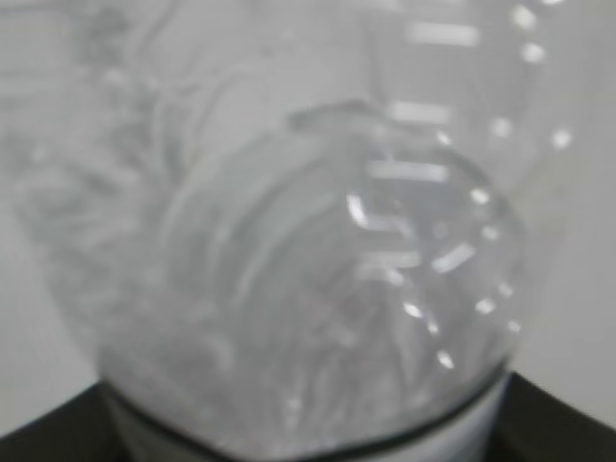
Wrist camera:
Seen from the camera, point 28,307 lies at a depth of 0.218 m.
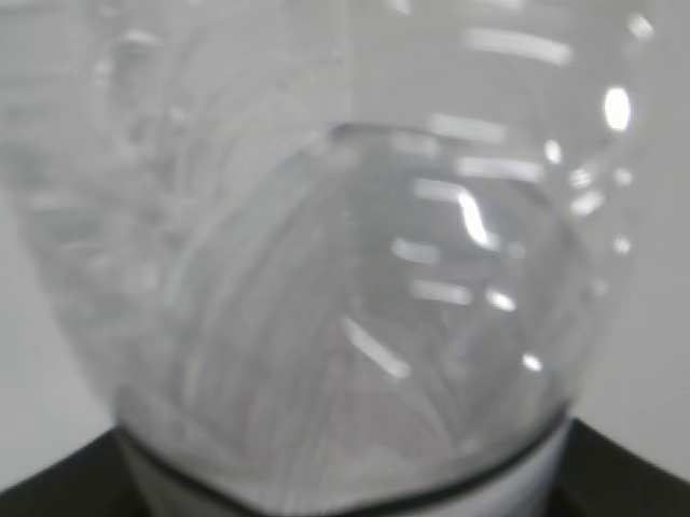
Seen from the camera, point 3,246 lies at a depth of 0.216 m.
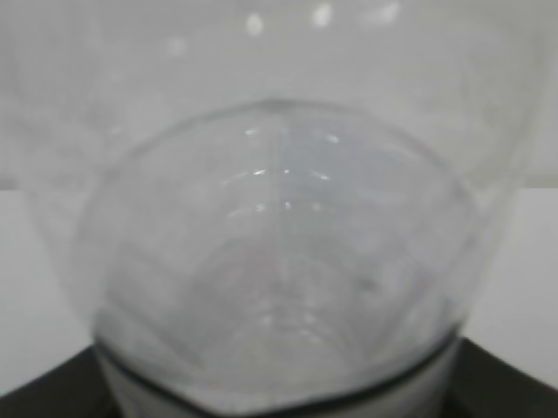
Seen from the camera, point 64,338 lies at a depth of 0.235 m.
